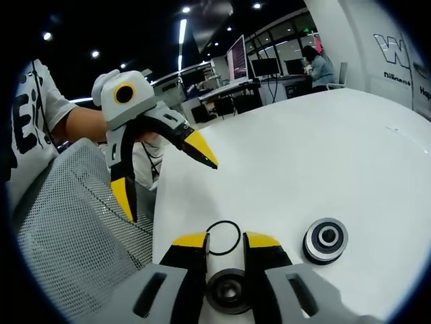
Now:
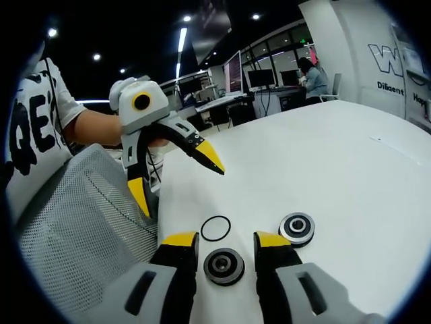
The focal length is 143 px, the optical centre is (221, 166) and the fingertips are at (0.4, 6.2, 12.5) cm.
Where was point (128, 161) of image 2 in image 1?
[112, 160]
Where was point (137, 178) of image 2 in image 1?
[120, 178]
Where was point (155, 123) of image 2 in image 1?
[141, 116]
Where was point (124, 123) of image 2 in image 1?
[108, 118]
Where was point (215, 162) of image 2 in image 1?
[206, 155]
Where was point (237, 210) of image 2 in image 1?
[240, 210]
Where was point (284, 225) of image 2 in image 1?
[312, 236]
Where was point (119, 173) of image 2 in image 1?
[106, 171]
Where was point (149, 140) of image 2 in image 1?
[137, 134]
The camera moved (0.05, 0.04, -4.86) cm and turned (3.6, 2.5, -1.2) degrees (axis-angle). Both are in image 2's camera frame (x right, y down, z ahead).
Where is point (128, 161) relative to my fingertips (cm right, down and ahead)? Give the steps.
Match in image 1: (112, 160)
Lens distortion: too large to triangulate
Depth by eye ≈ 15.8 cm
Right of the camera ≈ -12.2 cm
Down from the camera ≈ -0.6 cm
Offset = (right, down, depth) − fingertips = (-12.2, -0.6, 15.8) − (0.4, 6.2, 12.5) = (-12.6, -6.8, 3.3) cm
Would closing now pinch that exact spot? no
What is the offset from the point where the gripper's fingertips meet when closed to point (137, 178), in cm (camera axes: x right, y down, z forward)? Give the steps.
Match in image 1: (120, 178)
Lens distortion: too large to triangulate
Depth by eye ≈ 14.7 cm
Right of the camera ≈ -10.0 cm
Down from the camera ≈ 1.5 cm
Offset = (right, down, depth) − fingertips = (-10.0, 1.5, 14.7) − (0.4, 6.2, 12.5) = (-10.4, -4.7, 2.2) cm
Would closing now pinch that exact spot? no
